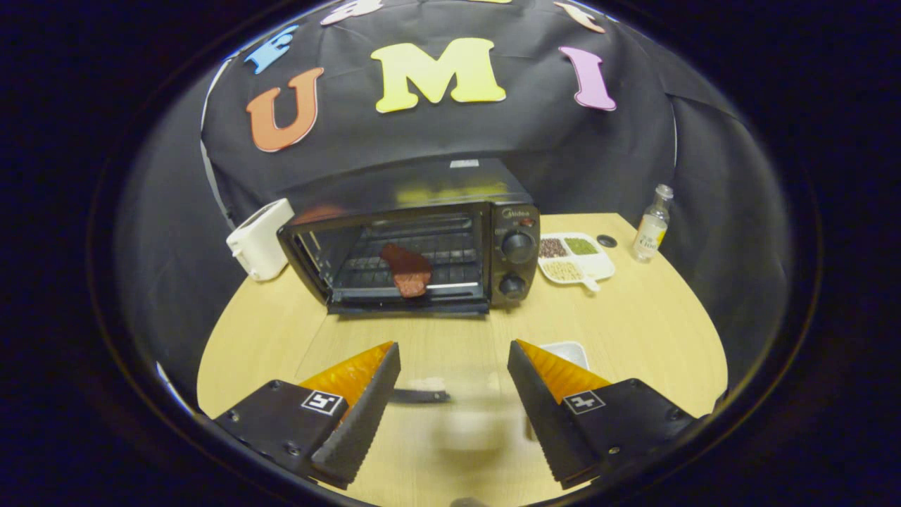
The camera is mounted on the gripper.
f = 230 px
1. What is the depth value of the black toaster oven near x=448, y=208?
Seen from the camera, the black toaster oven near x=448, y=208 lies at a depth of 23 cm.
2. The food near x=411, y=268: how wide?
To grasp the food near x=411, y=268, the gripper must open about 6 cm.
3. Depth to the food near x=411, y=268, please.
In this image, the depth of the food near x=411, y=268 is roughly 34 cm.
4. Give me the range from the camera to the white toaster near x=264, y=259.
The distance from the camera to the white toaster near x=264, y=259 is 41 cm.
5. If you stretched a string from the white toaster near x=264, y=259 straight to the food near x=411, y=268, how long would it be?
The distance from the white toaster near x=264, y=259 to the food near x=411, y=268 is 42 cm.
